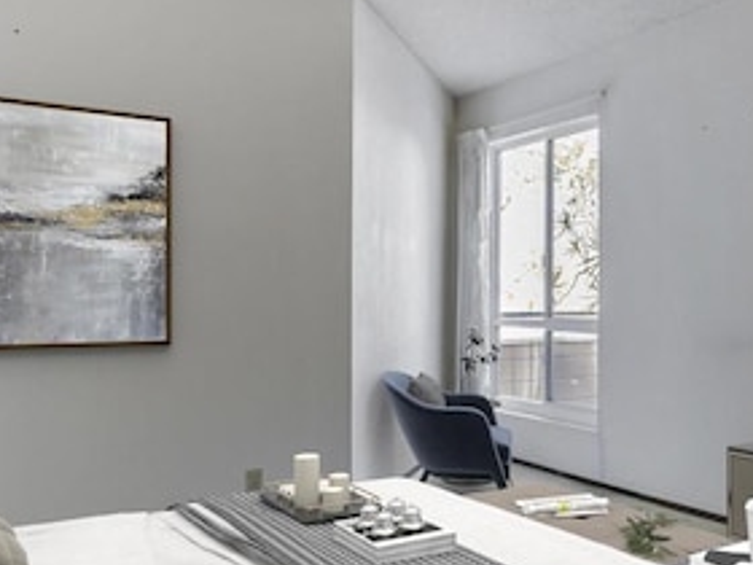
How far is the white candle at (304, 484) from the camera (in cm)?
228.5
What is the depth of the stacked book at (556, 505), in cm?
281.1
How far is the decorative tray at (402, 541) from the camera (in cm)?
198.3
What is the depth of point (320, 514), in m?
2.32
